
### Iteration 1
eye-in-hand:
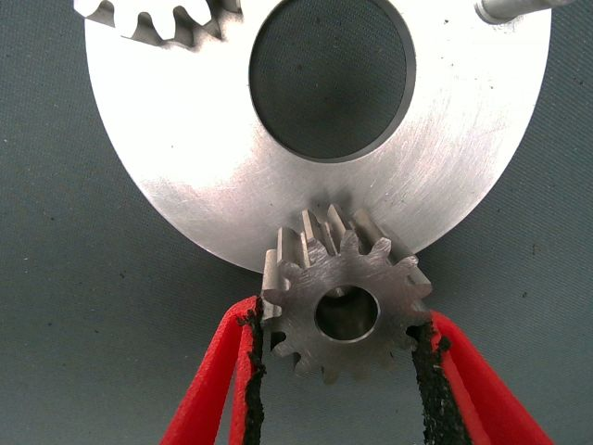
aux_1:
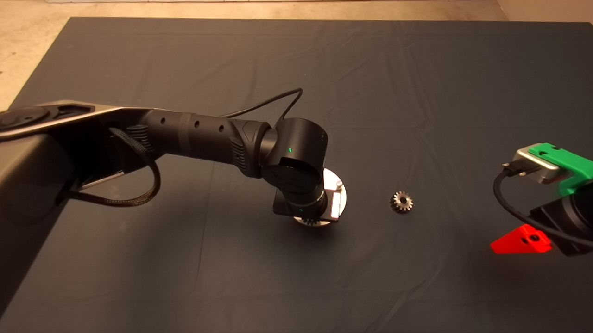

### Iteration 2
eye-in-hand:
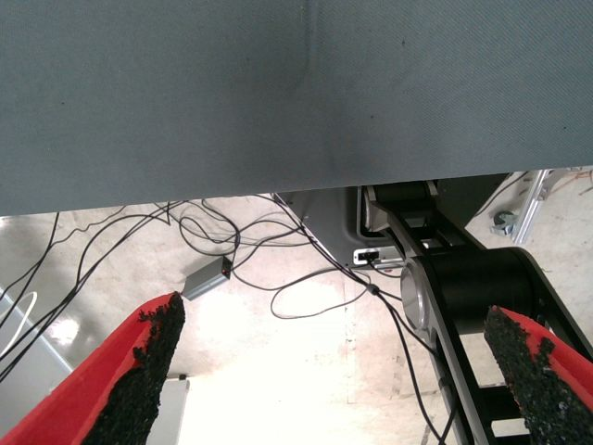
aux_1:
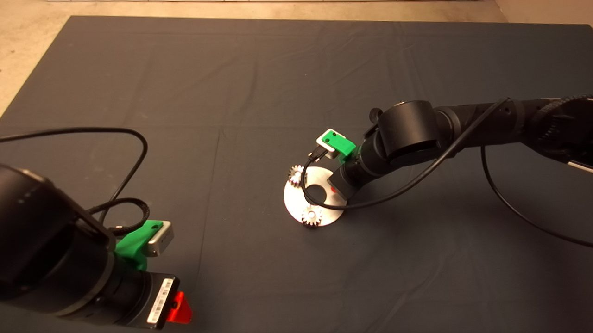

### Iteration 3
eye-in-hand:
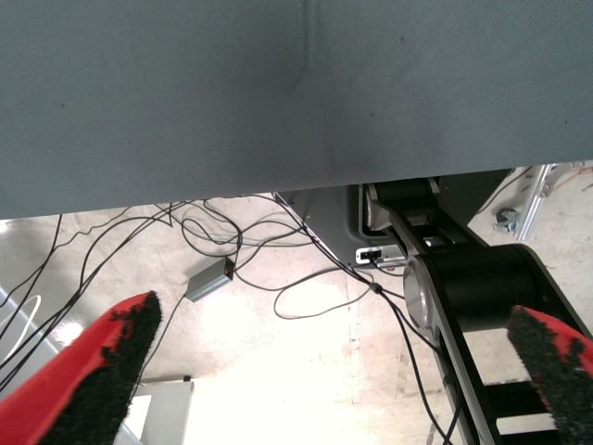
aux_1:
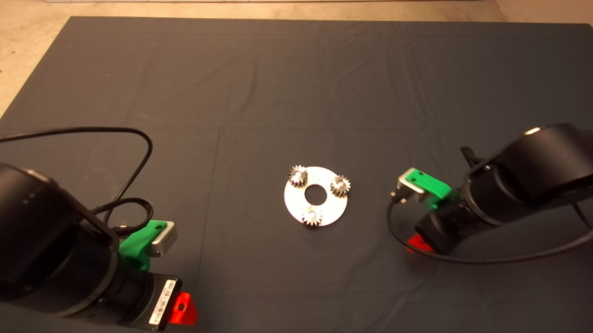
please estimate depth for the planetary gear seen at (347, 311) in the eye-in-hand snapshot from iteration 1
Roughly 92 mm from the viewpoint.

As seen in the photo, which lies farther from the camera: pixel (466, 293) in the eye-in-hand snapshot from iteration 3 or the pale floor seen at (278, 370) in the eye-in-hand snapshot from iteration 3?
The more distant is the pale floor seen at (278, 370) in the eye-in-hand snapshot from iteration 3.

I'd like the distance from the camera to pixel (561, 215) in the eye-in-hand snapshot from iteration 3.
Close to 1301 mm.

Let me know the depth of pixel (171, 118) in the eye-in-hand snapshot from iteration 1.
Looks like 104 mm.

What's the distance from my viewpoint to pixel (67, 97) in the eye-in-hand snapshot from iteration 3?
About 176 mm from the camera.

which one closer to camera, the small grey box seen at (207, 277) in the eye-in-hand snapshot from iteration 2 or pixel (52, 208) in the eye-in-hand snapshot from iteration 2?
Pixel (52, 208) in the eye-in-hand snapshot from iteration 2.

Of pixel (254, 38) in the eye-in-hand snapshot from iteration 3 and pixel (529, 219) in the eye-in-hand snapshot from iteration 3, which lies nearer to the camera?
The nearer one is pixel (254, 38) in the eye-in-hand snapshot from iteration 3.

